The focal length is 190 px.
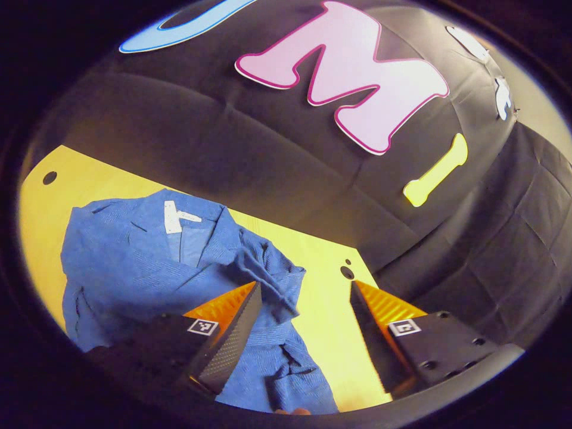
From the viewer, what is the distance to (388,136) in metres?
0.307

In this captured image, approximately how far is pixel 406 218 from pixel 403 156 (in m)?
0.262

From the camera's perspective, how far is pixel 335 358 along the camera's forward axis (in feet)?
0.821

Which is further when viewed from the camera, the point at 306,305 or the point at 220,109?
the point at 306,305

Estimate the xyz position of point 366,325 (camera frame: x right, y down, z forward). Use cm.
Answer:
(4.4, 7.3, 8.5)

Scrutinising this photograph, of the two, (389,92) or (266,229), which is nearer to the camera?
(389,92)

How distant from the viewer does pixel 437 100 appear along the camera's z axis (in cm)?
22.8

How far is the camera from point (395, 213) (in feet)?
1.613

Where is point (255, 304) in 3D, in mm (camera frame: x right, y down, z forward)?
(-23, 74, 124)

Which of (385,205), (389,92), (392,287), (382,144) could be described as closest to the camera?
(389,92)

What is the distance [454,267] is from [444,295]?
159 millimetres

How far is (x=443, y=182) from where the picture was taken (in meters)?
0.412

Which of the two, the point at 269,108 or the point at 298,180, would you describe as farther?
the point at 298,180

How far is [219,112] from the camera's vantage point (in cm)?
27.3

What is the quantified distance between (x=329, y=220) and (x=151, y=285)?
44.3cm

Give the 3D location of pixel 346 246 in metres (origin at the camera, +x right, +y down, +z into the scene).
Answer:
(0.201, 0.124, 0.604)

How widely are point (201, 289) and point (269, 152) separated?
0.292 meters

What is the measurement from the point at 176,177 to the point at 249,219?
216mm

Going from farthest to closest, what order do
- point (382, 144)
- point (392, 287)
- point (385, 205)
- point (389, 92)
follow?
point (392, 287) → point (385, 205) → point (382, 144) → point (389, 92)

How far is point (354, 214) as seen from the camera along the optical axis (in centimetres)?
48.8

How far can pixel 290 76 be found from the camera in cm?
22.7

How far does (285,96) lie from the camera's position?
25.6cm

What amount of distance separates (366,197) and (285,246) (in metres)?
0.245
